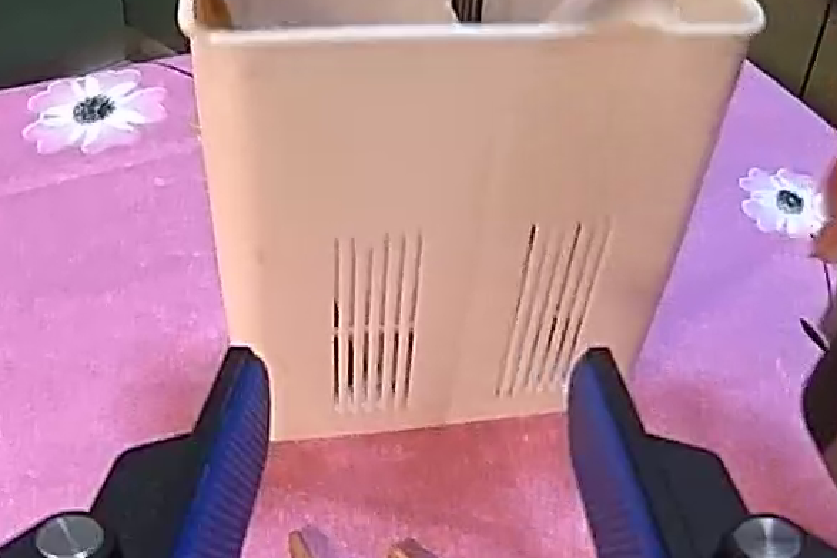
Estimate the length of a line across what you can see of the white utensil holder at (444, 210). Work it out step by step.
Real span ≈ 13.2 cm
Edge pixels: (209, 189), (713, 141)
Span in the image = √((713 - 209)² + (189 - 141)²) = 506 px
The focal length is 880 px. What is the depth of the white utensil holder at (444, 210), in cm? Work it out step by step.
Distance = focal length · real span / span in the image = 880 · 13.2 / 506 = 23.0 cm
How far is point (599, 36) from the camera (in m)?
0.197
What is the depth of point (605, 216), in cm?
23.7
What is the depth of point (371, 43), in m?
0.189
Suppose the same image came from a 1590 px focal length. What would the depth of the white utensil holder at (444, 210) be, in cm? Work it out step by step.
Distance = focal length · real span / span in the image = 1590 · 13.2 / 506 = 41.5 cm
